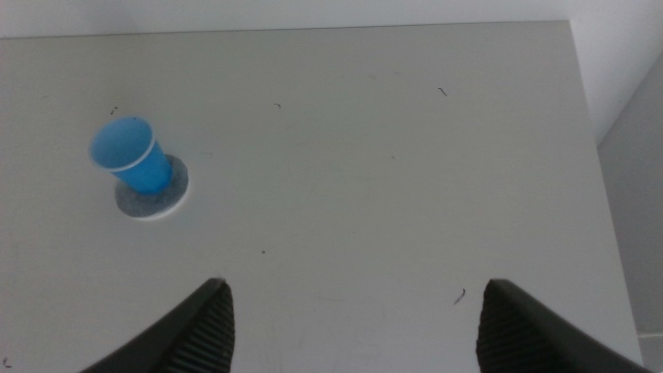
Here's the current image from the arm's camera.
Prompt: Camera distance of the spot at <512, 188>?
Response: 0.527 m

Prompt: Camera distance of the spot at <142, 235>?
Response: 0.530 m

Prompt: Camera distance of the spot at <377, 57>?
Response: 0.641 m

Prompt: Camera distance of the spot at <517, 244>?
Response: 0.493 m

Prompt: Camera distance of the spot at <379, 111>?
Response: 0.598 m

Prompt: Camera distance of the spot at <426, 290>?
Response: 0.479 m

